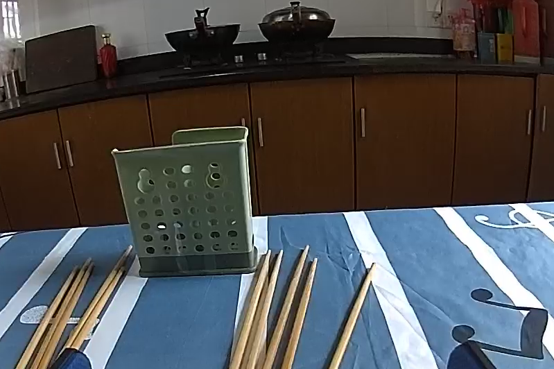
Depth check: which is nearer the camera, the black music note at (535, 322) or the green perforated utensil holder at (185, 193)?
the black music note
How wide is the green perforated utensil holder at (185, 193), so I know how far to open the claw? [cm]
13.1cm
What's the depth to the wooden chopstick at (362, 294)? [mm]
399mm
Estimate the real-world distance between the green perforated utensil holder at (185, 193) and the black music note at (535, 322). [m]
0.359m
